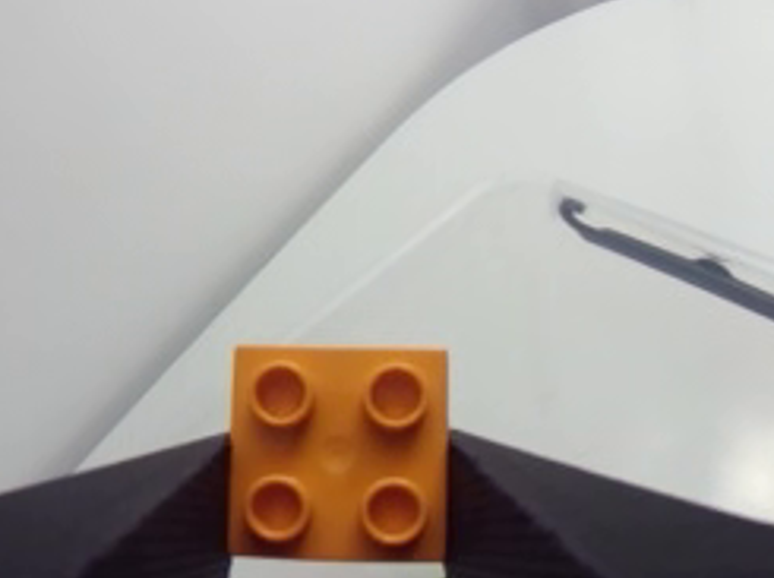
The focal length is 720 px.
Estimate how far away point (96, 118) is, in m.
0.49
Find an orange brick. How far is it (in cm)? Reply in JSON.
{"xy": [339, 409], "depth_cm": 9.9}
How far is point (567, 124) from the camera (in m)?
0.61
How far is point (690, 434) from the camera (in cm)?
26.3
